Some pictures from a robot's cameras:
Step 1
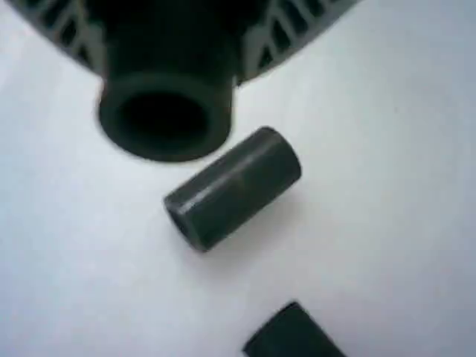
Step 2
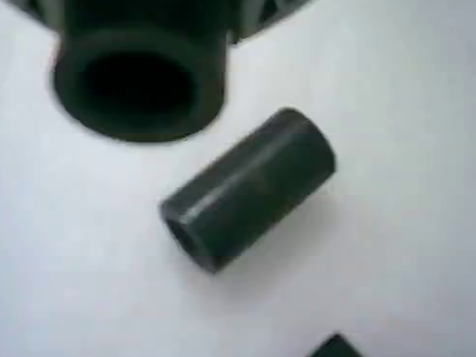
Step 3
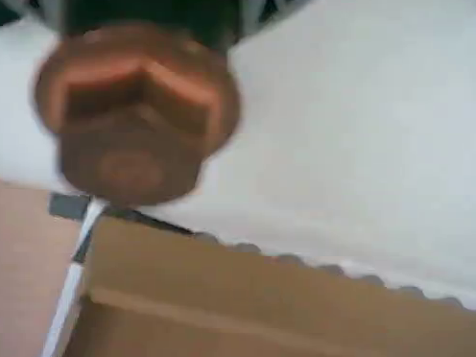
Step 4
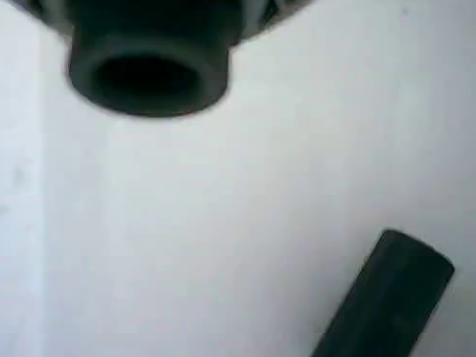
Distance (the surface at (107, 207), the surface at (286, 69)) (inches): 4.7
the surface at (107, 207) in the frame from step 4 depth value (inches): 9.2
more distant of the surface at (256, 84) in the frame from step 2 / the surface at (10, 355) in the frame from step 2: surface at (10, 355) in the frame from step 2
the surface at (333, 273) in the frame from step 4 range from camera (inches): 9.4
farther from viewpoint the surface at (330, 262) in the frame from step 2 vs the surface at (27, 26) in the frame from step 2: surface at (330, 262) in the frame from step 2
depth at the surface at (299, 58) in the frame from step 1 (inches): 7.7
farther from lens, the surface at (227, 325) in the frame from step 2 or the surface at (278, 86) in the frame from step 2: surface at (227, 325) in the frame from step 2
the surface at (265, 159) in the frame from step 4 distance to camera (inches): 9.0
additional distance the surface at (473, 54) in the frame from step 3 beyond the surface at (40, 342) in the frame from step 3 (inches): 2.3
